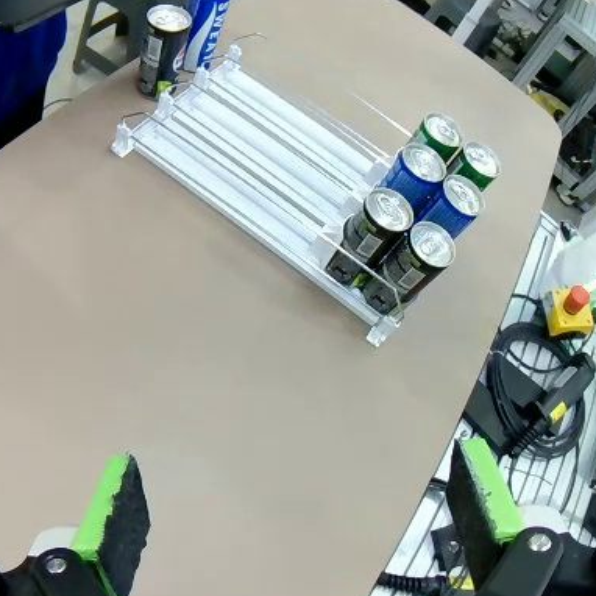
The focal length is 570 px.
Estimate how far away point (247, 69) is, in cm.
75.6
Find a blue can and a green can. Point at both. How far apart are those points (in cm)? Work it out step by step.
Blue can: at (415, 177), depth ≈ 54.8 cm
Green can: at (478, 163), depth ≈ 58.6 cm
Difference in the image plane ≈ 9.1 cm
Depth difference = 58.6 − 54.8 = 3.8 cm
Straight-line distance = √(difference in the image plane² + depth difference²) = √(9.1² + 3.8²) = 9.9 cm
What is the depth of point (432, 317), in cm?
65.1
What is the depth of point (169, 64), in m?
0.630
